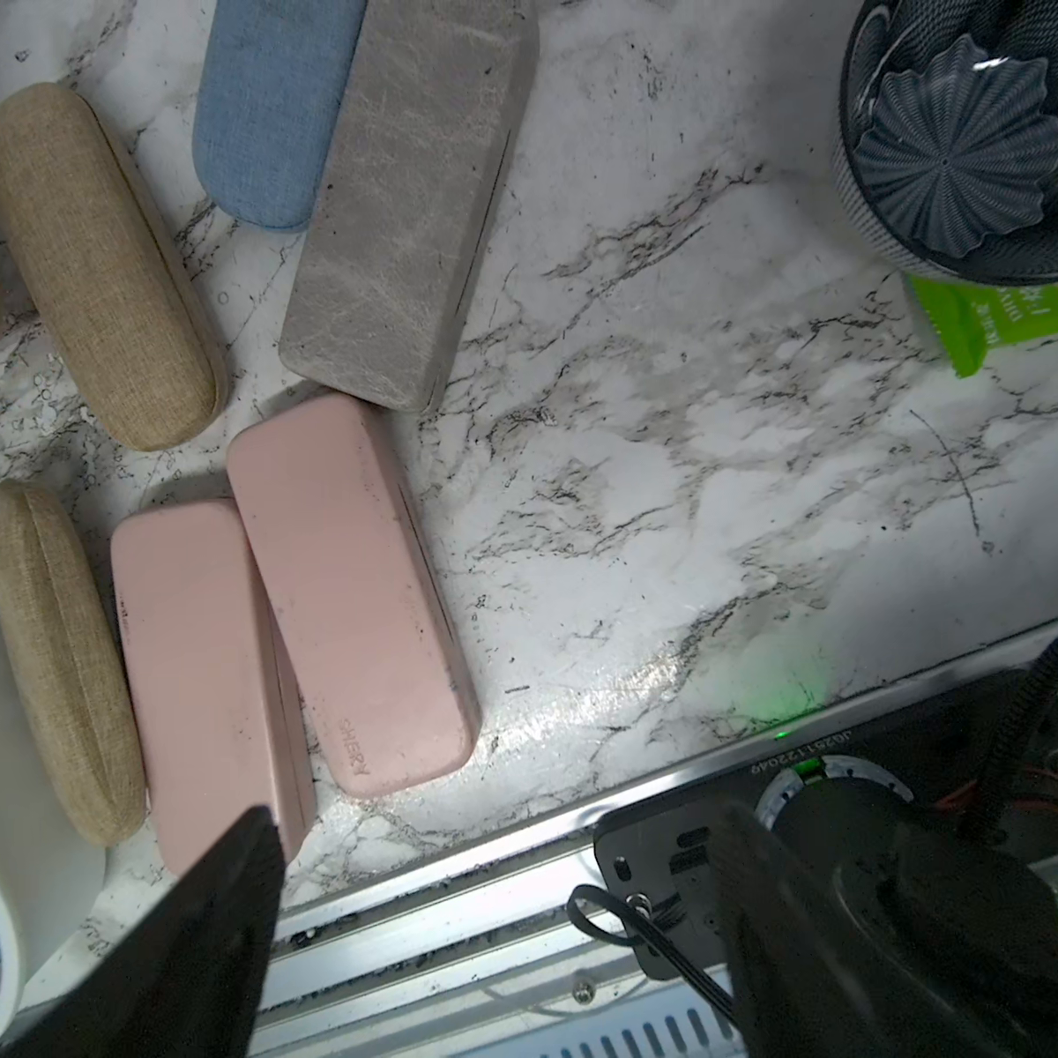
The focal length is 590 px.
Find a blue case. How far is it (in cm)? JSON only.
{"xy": [279, 49], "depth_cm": 24.5}
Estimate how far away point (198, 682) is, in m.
0.270
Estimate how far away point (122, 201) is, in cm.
26.6
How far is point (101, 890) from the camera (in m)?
0.321
